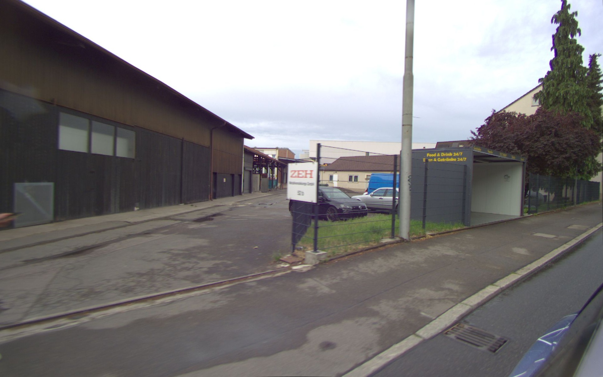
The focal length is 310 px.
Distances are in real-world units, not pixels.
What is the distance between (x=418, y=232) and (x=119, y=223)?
32.8 feet

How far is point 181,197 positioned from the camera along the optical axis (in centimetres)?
1924

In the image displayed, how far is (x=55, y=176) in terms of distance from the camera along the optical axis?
1030 cm

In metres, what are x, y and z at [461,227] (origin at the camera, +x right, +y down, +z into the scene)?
(4.78, 1.20, 9.07)

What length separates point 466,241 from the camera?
7.49 m

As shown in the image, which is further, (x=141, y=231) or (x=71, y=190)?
(x=71, y=190)

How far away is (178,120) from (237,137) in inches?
462

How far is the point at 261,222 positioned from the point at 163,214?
16.8 feet

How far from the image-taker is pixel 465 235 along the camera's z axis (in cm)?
814

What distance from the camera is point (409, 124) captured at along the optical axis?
7.07 m

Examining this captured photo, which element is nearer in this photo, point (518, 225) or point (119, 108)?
point (518, 225)

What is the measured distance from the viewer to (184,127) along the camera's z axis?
761 inches

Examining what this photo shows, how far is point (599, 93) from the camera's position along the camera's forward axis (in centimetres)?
2983

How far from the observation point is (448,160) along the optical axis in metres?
10.3

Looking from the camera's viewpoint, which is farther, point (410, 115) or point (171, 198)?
point (171, 198)

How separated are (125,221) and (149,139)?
548 cm

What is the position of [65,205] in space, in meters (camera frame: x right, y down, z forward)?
(-8.11, 0.70, 10.89)

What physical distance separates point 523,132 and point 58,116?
22254 mm

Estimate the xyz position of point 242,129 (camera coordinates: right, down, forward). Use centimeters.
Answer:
(-496, -480, 2799)

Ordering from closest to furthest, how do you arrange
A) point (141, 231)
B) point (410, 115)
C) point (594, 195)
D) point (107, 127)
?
1. point (410, 115)
2. point (141, 231)
3. point (107, 127)
4. point (594, 195)

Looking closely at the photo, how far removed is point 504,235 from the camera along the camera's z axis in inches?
338

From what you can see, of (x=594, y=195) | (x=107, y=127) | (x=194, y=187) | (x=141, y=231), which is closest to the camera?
(x=141, y=231)

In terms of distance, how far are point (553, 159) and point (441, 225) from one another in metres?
13.4
